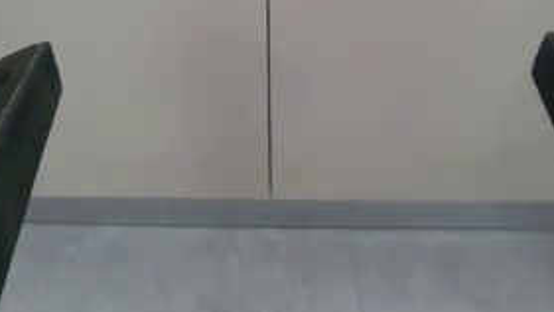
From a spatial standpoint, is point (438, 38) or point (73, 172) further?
point (73, 172)

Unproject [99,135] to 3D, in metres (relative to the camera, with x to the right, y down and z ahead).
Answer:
(-0.237, -0.028, 0.848)

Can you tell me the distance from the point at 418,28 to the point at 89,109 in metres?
0.423

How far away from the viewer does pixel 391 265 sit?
0.988m

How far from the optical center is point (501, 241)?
1013 millimetres

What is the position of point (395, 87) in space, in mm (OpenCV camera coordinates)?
(145, -85, 799)

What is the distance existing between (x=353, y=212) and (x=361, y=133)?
20.4 cm

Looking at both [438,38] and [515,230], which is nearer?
[438,38]

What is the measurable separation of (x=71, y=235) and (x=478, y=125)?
63.2 cm

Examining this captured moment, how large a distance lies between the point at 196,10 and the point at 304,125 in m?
0.216

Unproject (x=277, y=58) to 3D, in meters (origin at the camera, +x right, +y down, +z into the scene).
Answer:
(-0.001, -0.118, 0.767)

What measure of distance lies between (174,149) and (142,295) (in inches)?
9.35

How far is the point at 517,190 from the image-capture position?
3.038 ft

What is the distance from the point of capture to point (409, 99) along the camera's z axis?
32.02 inches

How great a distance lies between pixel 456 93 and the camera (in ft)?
2.645

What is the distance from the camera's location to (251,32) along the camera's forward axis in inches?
29.21

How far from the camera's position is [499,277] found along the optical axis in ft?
3.196

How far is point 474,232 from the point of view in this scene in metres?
1.023

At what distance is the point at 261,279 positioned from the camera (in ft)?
3.194

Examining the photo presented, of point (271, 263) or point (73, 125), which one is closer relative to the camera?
point (73, 125)

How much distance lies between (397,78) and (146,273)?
1.564ft
